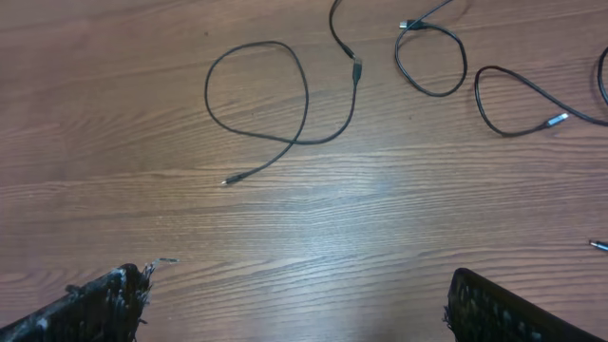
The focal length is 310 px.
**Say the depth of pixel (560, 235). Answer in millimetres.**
Around 433 millimetres

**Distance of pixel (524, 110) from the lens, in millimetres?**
Around 485 millimetres

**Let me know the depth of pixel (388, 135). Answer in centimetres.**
Around 50.8 centimetres

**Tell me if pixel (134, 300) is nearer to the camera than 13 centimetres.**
Yes

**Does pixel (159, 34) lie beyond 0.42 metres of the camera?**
Yes

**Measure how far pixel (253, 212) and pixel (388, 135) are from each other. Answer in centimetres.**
Around 25.6 centimetres

